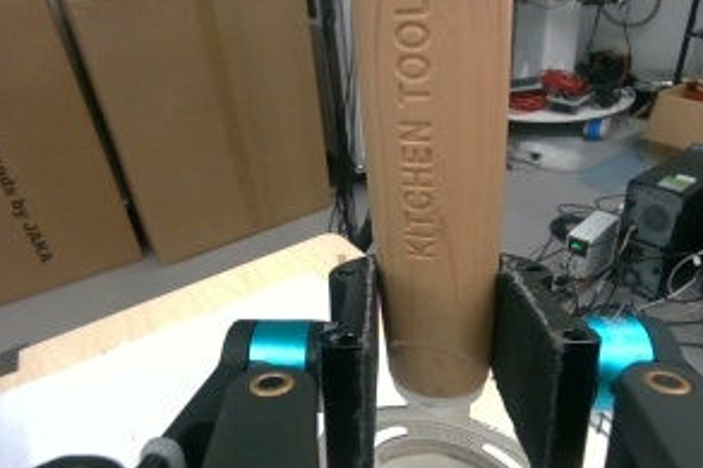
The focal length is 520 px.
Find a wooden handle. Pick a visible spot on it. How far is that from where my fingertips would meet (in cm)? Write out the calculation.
Where the fingertips would meet: pixel (422, 310), depth ≈ 11.2 cm
Wooden handle: pixel (433, 34), depth ≈ 7.9 cm
Forward = object depth - fingertip depth = 7.9 - 11.2 = -3.3 cm
Right of the fingertips ≈ -0.1 cm
Down from the fingertips ≈ -4.4 cm
Total distance = √(forward² + right² + down²) = √((-3.3)² + (-0.1)² + (-4.4)²) = 5.5 cm
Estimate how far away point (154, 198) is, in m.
1.82
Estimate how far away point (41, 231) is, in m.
1.75
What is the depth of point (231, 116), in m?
1.85
